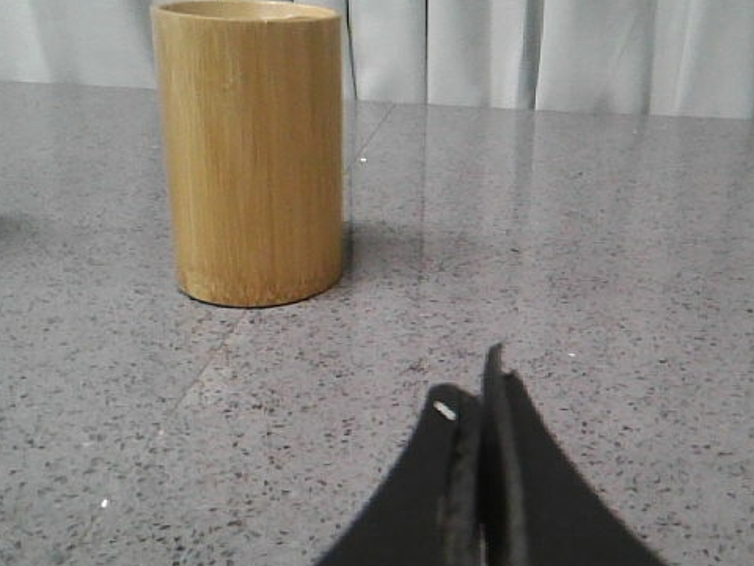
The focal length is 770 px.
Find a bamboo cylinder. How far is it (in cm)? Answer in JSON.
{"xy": [250, 69], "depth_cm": 31.9}
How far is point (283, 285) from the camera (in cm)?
35.8
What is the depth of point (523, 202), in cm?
51.1
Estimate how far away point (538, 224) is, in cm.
47.4
